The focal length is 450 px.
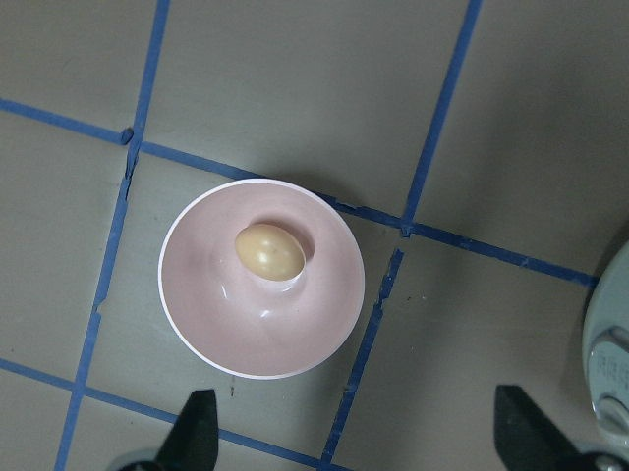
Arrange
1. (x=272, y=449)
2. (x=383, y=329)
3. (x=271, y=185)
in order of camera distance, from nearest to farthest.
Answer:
(x=271, y=185)
(x=383, y=329)
(x=272, y=449)

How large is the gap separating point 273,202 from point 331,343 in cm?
11.4

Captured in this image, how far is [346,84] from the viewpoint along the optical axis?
0.342 m

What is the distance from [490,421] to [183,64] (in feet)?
1.219

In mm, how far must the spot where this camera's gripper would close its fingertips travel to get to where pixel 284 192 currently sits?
184

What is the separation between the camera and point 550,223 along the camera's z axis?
33.5 centimetres

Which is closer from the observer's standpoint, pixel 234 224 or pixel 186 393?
pixel 234 224

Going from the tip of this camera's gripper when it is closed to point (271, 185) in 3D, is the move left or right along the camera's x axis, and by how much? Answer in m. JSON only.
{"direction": "left", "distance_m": 0.044}

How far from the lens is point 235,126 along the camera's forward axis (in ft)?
1.171

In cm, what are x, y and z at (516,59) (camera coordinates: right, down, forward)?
(14.1, -12.5, 32.4)

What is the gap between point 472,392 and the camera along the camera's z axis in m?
0.358

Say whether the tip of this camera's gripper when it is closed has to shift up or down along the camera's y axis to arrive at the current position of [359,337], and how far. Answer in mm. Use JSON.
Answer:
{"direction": "down", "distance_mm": 24}

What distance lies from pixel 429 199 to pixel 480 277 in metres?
0.071

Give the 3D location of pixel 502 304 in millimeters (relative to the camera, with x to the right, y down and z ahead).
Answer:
(140, 54, 347)

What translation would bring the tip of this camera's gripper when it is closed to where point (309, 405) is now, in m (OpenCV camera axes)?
(-0.020, 0.084, 0.216)

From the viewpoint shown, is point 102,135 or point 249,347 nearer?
point 249,347

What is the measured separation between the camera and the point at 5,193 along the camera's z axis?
39.1 centimetres

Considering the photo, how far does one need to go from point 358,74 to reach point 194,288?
0.202 m

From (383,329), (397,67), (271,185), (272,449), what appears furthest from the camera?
(272,449)

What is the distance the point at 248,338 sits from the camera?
1.116ft

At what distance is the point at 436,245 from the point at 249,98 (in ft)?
0.604

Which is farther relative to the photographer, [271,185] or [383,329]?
[383,329]

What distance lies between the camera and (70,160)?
0.379 metres

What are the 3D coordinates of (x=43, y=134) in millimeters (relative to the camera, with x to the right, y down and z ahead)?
(-230, -84, 379)

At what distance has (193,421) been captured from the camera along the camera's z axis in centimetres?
12.5

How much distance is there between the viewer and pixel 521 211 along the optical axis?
33.7 centimetres

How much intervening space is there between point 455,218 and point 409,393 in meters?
0.145
